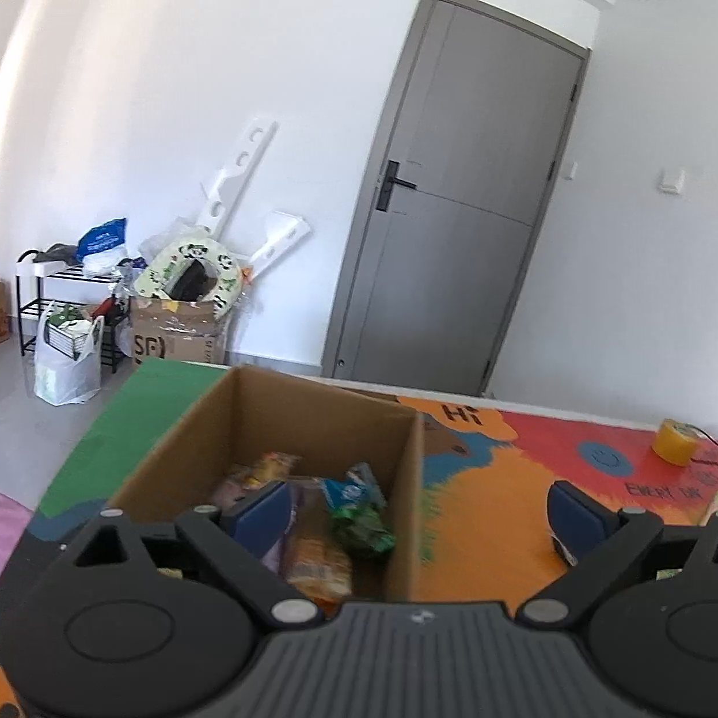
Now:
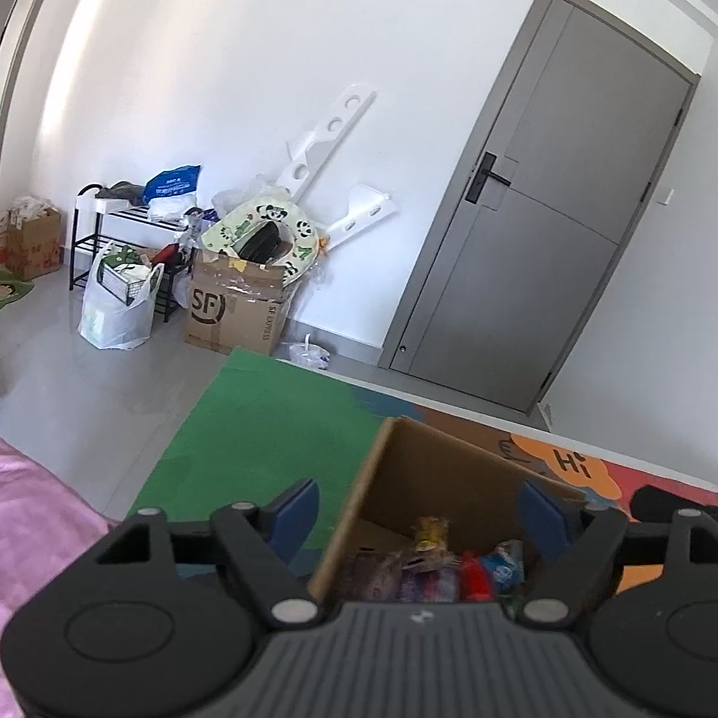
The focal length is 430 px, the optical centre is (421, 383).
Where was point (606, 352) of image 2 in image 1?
[537, 330]
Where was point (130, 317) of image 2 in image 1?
[79, 371]
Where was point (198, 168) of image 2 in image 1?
[124, 220]
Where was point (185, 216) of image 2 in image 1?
[117, 268]
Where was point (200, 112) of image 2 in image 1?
[118, 167]
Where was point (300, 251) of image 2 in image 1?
[225, 284]
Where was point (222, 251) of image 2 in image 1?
[154, 295]
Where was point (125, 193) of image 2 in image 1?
[60, 254]
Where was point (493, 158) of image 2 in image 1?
[396, 165]
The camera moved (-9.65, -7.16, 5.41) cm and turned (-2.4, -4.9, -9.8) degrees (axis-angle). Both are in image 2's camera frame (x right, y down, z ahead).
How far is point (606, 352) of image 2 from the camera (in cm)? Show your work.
In image 1: (537, 330)
Lens distortion: too large to triangulate
Depth ≈ 176.4 cm
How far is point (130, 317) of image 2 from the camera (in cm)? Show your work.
In image 1: (79, 371)
Lens distortion: too large to triangulate
Depth ≈ 134.0 cm
